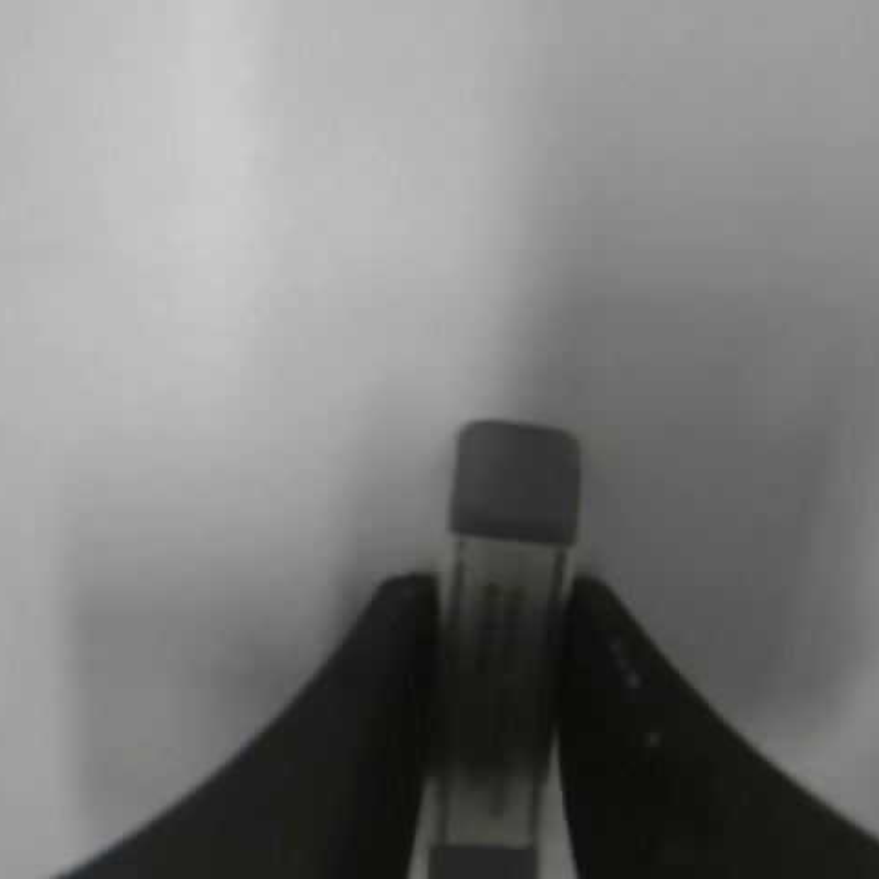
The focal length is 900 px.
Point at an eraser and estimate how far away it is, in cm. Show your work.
Location: (510, 625)
Opposite edges: (442, 648), (555, 658)
Size in the image = √((555 − 442)² + (658 − 648)²) = 113 px
Actual size ≈ 1.4 cm
Depth = focal length × actual size / size in the image = 900 × 1.4 / 113 = 11.2 cm
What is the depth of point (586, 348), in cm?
11.0
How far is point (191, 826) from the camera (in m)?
0.067
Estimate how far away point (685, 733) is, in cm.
8.1
